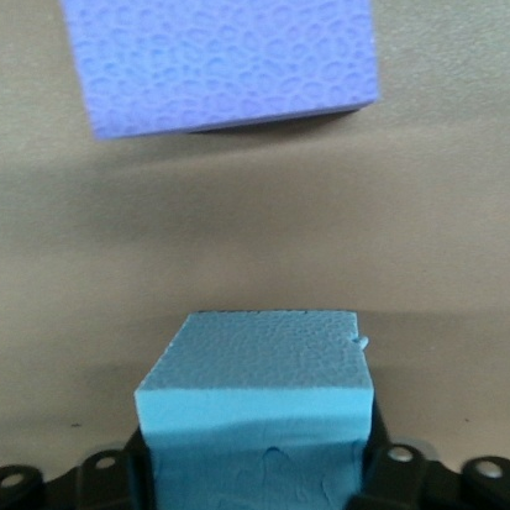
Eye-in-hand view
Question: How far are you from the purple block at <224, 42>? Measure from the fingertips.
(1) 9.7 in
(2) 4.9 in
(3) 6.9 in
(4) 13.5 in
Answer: (2)

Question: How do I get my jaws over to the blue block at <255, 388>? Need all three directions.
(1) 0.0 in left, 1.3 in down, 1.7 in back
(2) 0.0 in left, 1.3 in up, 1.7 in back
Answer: (2)

